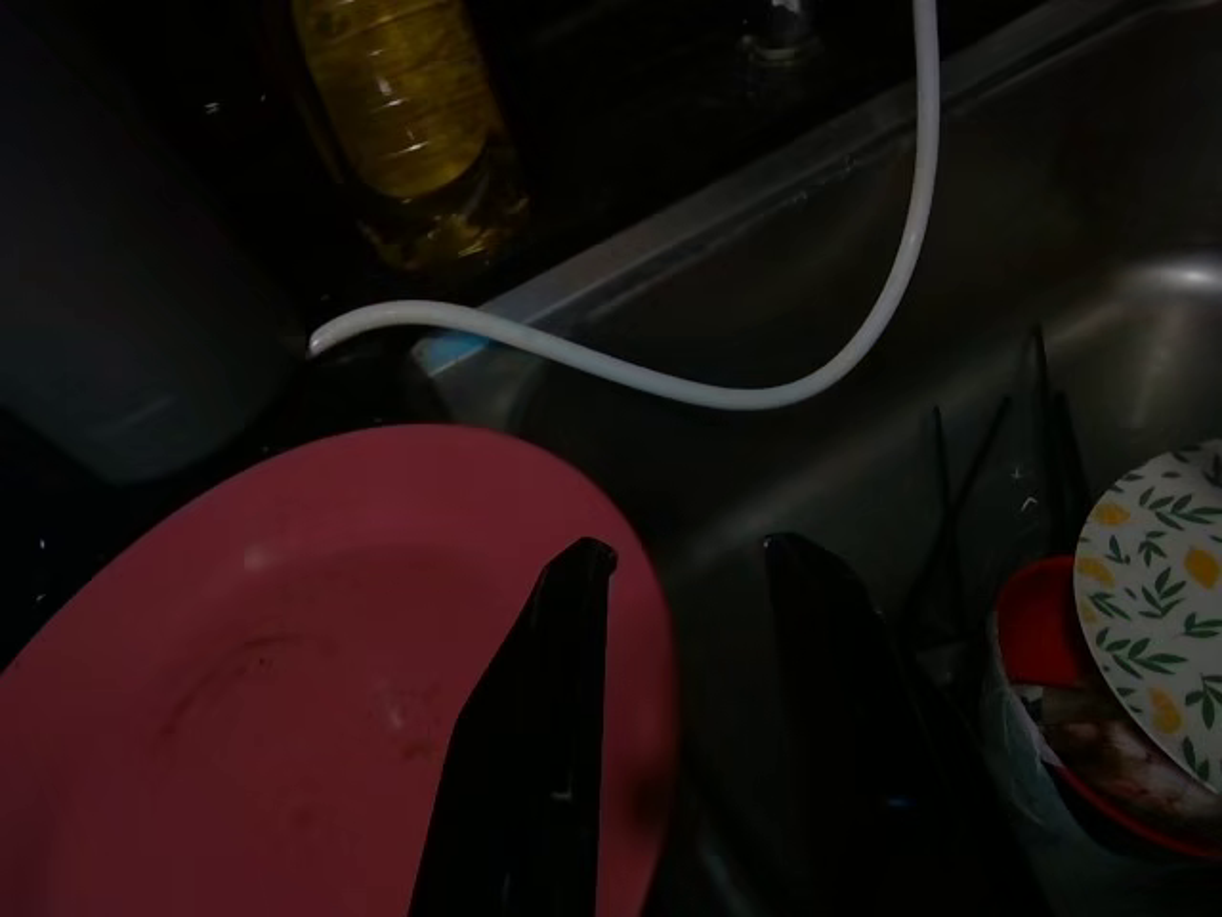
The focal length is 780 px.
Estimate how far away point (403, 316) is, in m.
0.346
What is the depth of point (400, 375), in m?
0.340
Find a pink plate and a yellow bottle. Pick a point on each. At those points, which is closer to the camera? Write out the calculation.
Pink plate: pixel (226, 721), depth: about 22.6 cm
Yellow bottle: pixel (417, 138), depth: about 35.1 cm
Depths: 22.6 < 35.1
Closer: pink plate
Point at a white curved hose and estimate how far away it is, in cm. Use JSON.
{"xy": [506, 333], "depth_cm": 35.0}
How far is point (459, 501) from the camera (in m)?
0.250
